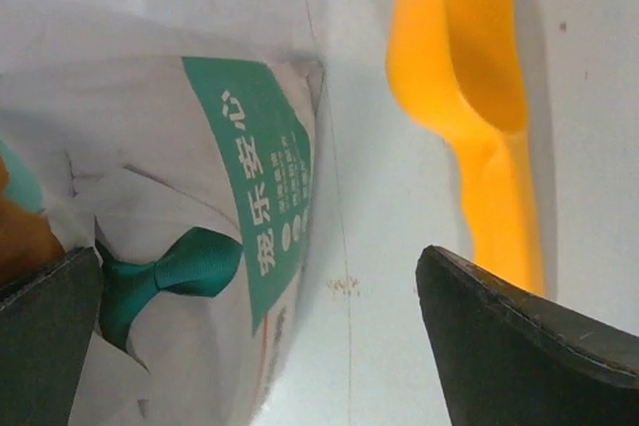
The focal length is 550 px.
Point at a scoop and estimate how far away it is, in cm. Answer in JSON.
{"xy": [461, 53], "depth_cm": 19.8}
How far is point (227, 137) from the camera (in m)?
0.185
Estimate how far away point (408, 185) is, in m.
0.272
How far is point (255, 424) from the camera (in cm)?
35.1
